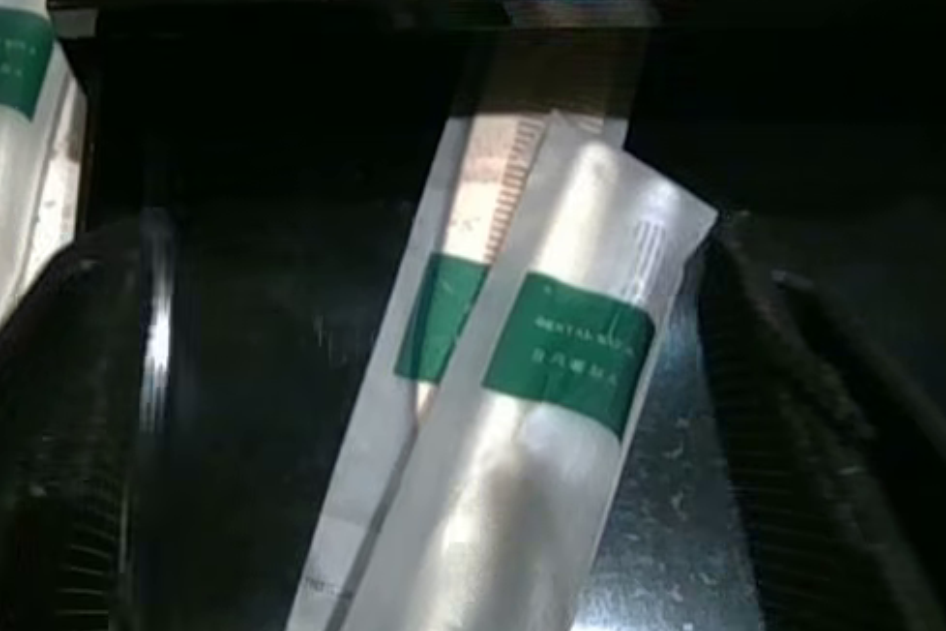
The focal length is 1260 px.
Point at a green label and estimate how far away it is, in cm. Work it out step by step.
Location: (579, 335)
Edges: (504, 328), (639, 375)
Size in pixels = sqrt((639 - 504)^2 + (375 - 328)^2) = 143 px
Physical size: about 2.7 cm
Distance = focal length * physical size / size in pixels = 1260 * 2.7 / 143 = 23.8 cm
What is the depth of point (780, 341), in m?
0.11
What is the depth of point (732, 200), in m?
0.27
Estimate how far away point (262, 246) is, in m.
0.28
